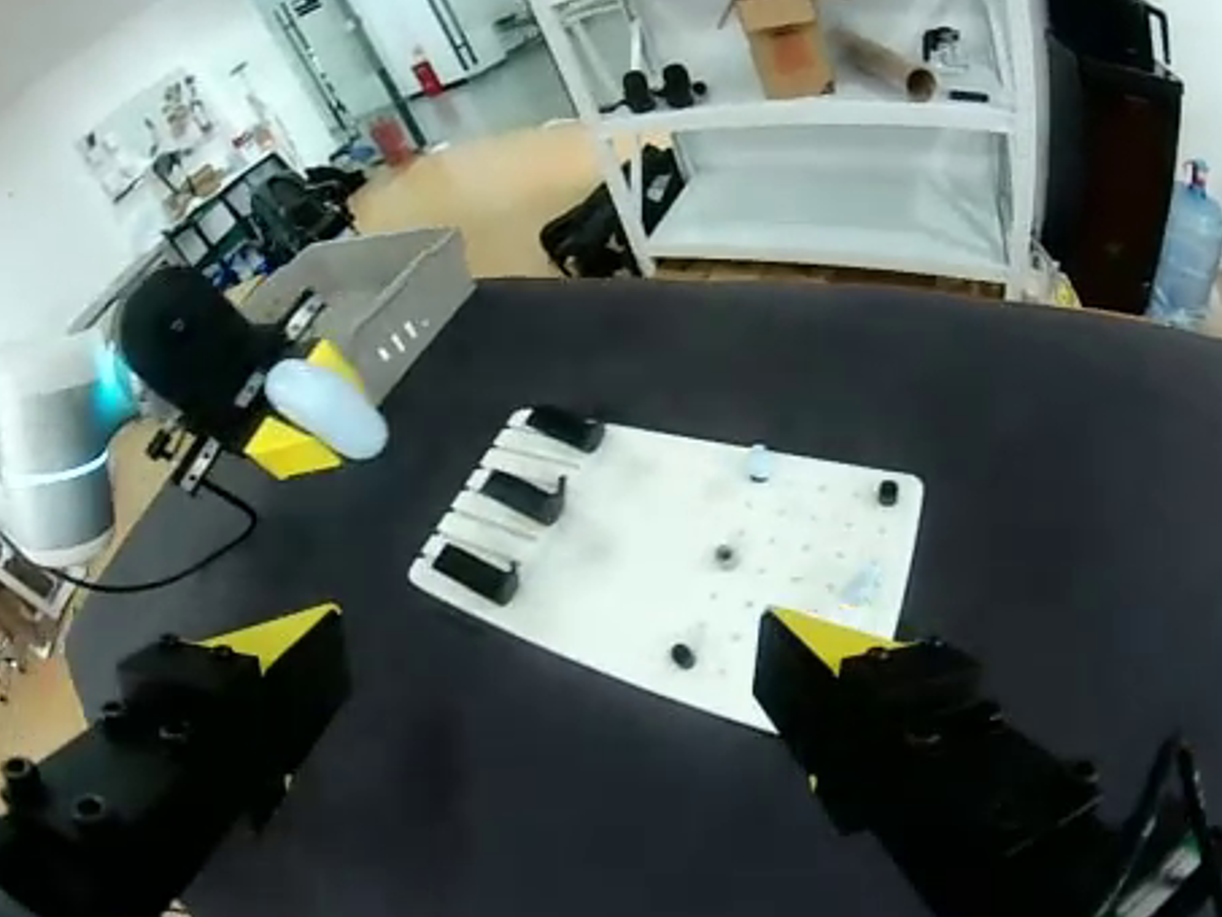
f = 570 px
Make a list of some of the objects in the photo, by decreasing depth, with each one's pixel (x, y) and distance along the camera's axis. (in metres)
1. black backpack: [289, 214]; 2.349 m
2. black backpack: [589, 241]; 1.817 m
3. white metal shelf: [869, 219]; 1.412 m
4. white metal shelf: [856, 101]; 1.028 m
5. gray plastic bin: [387, 298]; 0.515 m
6. white pegboard: [664, 562]; 0.315 m

